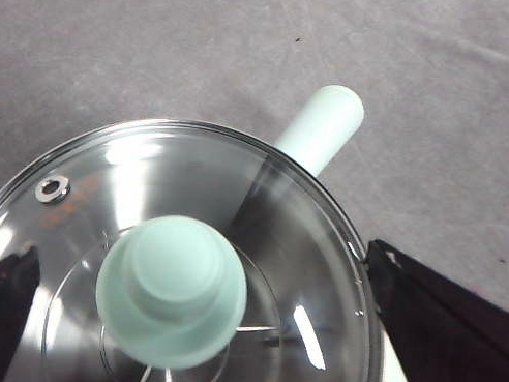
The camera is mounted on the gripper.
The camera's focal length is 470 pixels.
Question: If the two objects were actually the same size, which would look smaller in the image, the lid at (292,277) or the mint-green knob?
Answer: The lid

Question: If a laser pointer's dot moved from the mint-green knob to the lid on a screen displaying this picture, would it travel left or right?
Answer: Right

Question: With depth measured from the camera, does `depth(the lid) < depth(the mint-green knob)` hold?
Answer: No

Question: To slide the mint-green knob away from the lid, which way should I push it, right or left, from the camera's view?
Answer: Left

